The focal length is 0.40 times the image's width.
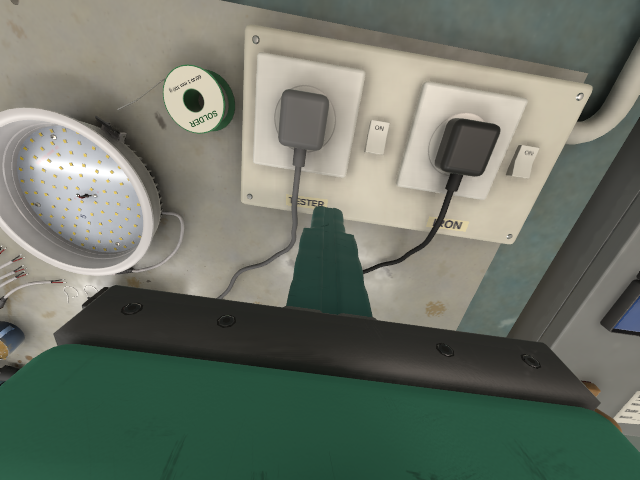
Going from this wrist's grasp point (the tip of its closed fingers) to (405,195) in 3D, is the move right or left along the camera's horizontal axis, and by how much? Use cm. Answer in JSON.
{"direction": "right", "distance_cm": 7.6}

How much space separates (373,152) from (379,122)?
2.4 cm

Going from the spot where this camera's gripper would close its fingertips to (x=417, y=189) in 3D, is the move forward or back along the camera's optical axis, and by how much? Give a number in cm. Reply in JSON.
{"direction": "forward", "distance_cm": 3.9}

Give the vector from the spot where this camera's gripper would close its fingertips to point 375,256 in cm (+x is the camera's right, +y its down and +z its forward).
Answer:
(6.3, 3.4, 12.6)

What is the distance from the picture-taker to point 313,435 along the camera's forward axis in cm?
4.8

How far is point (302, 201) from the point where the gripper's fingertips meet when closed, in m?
0.063

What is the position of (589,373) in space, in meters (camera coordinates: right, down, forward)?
(0.396, 0.196, 0.400)

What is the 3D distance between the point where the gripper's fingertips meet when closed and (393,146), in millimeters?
96

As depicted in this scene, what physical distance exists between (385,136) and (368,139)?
15 millimetres

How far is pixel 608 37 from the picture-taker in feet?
0.777

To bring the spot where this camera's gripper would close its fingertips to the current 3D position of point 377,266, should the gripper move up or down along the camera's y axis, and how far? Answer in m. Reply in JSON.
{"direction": "down", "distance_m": 0.046}

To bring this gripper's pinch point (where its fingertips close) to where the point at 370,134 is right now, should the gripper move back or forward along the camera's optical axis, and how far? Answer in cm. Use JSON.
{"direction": "forward", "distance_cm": 2.2}

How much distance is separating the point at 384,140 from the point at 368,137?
0.014 meters

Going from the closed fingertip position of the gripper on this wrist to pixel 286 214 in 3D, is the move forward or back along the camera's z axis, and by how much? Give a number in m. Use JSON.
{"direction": "forward", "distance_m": 0.106}

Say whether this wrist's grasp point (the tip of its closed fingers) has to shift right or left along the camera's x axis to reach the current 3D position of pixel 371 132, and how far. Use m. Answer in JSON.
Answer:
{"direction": "right", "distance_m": 0.039}

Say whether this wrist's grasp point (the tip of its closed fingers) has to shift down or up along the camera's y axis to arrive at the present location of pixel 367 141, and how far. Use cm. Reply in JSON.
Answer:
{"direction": "up", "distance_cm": 7.0}

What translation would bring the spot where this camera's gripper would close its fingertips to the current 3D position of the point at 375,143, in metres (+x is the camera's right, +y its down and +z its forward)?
(0.043, -0.068, 0.024)

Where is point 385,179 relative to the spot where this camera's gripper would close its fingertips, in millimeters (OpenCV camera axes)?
(56, -42, 43)

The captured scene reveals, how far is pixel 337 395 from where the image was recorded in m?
0.056

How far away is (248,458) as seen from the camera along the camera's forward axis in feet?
0.144
